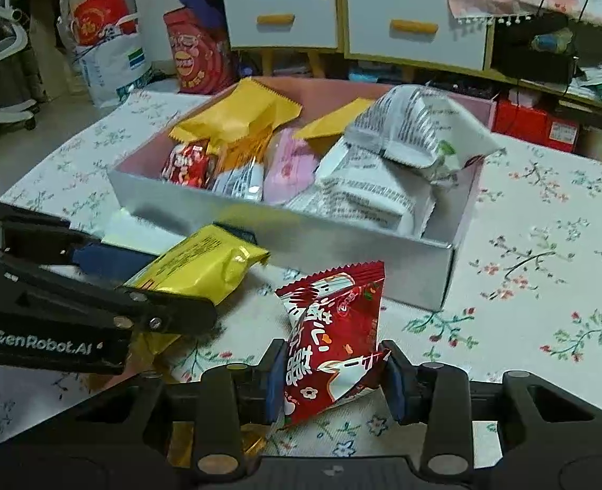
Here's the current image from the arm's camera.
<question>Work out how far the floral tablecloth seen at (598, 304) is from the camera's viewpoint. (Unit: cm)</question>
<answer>Looks like 18.5 cm.</answer>
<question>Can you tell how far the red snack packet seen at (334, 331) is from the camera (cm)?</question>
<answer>The camera is 12.7 cm from the red snack packet seen at (334, 331).</answer>
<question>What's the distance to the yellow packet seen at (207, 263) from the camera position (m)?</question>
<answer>It's about 0.188 m away.</answer>
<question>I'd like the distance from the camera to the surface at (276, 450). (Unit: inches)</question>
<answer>Roughly 6.0 in from the viewpoint.</answer>
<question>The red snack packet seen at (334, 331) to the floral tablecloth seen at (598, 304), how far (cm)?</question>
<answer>approx 17.6 cm</answer>
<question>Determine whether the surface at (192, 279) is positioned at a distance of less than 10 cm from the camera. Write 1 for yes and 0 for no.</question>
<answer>0</answer>
